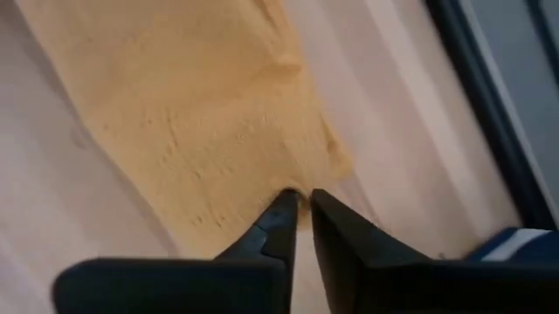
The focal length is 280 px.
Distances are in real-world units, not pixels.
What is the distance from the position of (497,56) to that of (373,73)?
0.439ft

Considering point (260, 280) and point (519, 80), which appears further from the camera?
point (519, 80)

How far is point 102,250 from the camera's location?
0.760 feet

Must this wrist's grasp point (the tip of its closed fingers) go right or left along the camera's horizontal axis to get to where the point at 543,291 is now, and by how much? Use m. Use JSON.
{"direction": "right", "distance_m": 0.022}

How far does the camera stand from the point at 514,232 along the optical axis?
29.0cm

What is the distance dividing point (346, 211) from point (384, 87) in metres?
0.21

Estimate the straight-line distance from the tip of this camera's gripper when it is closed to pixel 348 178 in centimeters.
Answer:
16.7

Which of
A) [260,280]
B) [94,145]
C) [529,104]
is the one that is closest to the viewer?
[260,280]

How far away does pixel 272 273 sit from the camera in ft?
0.12

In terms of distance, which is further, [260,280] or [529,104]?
[529,104]

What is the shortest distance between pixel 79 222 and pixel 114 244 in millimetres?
32

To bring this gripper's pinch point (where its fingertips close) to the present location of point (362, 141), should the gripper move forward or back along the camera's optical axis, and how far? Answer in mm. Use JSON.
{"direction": "forward", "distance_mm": 157}

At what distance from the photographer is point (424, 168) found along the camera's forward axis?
0.28 meters

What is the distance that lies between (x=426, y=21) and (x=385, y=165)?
0.14 metres

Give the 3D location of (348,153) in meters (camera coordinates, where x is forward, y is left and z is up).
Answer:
(0.264, -0.065, 0.003)

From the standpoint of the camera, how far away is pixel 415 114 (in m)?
0.27

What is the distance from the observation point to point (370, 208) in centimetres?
27.2

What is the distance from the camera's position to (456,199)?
0.29m

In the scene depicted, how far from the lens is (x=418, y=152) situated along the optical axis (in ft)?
0.91

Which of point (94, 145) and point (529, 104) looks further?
point (529, 104)

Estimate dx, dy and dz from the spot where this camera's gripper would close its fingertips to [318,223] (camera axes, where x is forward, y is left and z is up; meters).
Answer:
(-0.012, -0.003, -0.005)

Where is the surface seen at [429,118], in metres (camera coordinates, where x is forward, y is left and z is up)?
(0.276, -0.148, 0.037)

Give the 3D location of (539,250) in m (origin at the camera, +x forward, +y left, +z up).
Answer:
(0.242, -0.225, -0.082)

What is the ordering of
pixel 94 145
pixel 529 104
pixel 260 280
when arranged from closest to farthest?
pixel 260 280 → pixel 94 145 → pixel 529 104

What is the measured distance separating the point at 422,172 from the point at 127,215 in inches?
10.81

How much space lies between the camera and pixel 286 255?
0.06 metres
